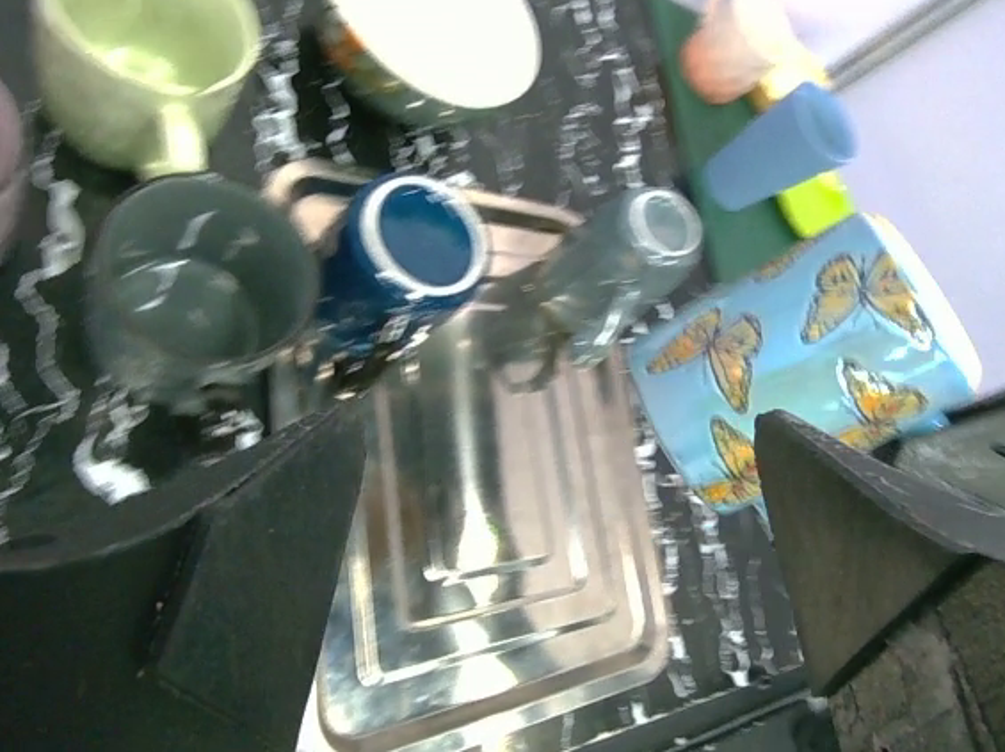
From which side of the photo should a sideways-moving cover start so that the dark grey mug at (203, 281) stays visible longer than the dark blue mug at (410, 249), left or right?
right

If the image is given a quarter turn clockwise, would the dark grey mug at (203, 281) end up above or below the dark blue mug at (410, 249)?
above

